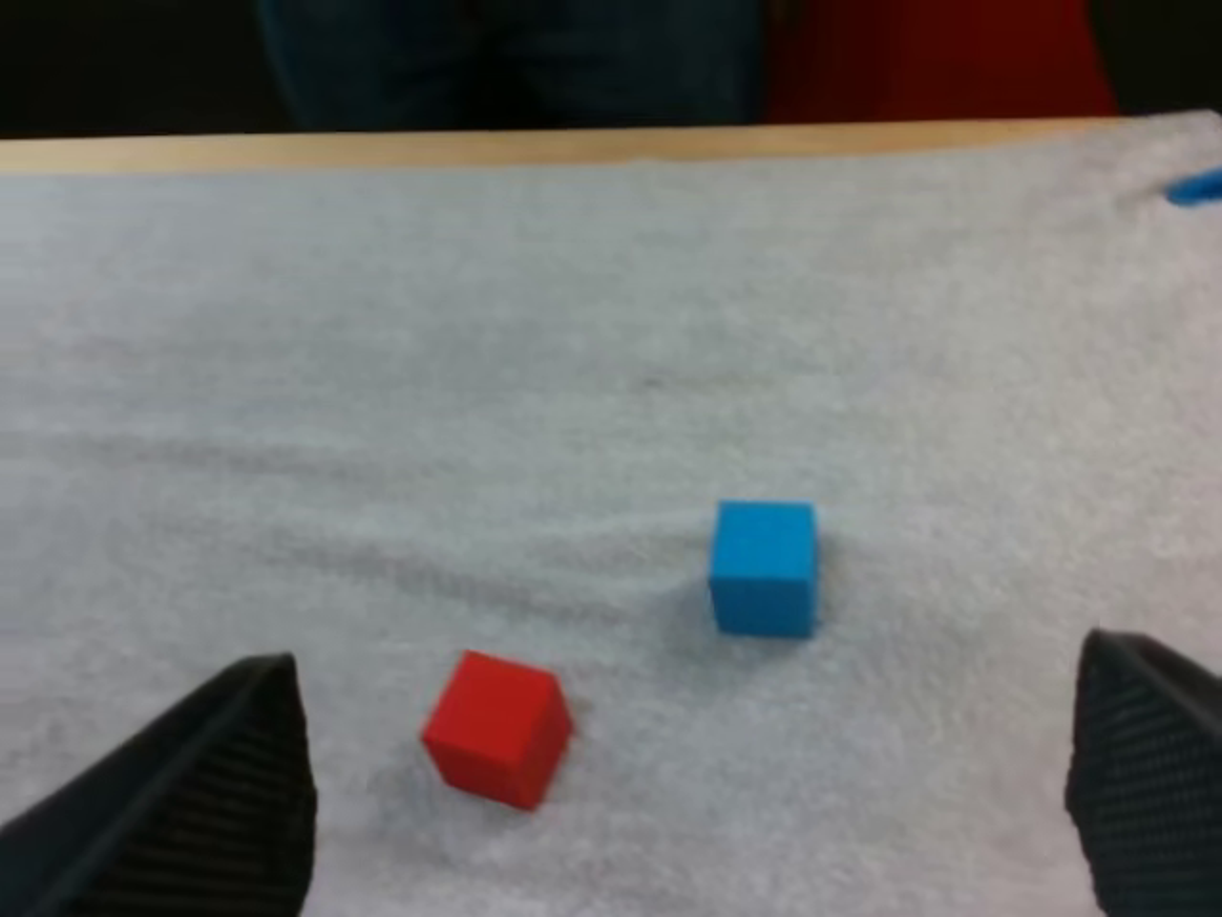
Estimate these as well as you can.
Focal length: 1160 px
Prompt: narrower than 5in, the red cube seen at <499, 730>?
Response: yes

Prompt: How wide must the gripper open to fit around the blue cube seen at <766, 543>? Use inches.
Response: 1.6

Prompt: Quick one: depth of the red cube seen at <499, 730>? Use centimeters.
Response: 42.4

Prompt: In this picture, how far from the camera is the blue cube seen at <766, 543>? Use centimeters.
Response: 46.1

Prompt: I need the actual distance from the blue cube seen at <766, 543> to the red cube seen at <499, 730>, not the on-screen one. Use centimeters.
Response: 12.7

